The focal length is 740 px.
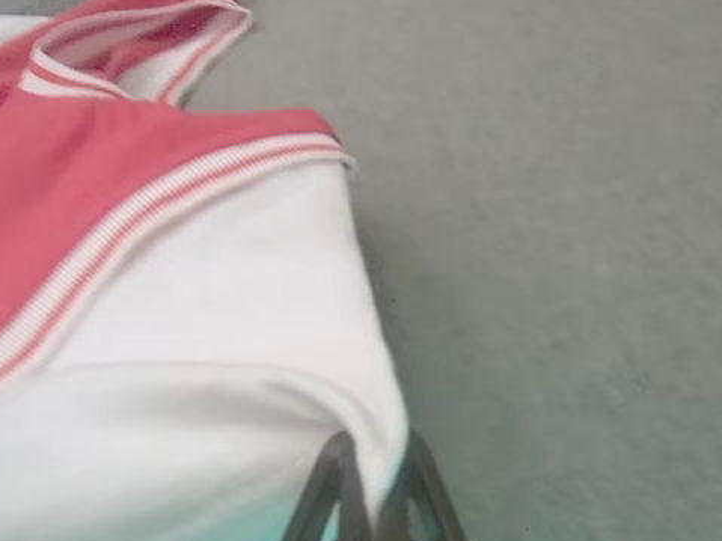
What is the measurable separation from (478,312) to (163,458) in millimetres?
92

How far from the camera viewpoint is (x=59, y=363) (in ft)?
0.508

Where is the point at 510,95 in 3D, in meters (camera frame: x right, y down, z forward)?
(0.047, -0.055, 0.248)

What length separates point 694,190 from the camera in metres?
0.204

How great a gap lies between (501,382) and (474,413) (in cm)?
1.1

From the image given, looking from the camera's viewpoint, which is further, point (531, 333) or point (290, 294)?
point (531, 333)

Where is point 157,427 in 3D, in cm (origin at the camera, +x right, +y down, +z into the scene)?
(-3.6, 2.7, 12.7)

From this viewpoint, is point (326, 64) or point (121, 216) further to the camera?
point (326, 64)

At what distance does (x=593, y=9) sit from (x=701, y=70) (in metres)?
0.054

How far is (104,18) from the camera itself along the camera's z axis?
0.310 metres

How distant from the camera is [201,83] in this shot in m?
0.294

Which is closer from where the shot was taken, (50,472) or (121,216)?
(50,472)

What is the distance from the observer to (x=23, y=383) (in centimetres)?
14.4

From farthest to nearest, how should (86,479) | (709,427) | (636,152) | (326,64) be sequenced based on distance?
1. (326,64)
2. (636,152)
3. (709,427)
4. (86,479)

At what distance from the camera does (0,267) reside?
0.623 feet

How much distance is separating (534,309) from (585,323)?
13 millimetres

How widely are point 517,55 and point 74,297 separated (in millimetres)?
173

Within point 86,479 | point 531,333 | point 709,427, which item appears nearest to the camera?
point 86,479

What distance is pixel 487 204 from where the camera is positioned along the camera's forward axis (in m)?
0.213

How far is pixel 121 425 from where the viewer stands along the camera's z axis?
0.129m

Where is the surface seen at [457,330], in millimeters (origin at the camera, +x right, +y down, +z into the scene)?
(24, 15, 183)

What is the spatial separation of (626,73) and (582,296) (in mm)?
96

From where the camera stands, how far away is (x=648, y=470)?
15.0 cm
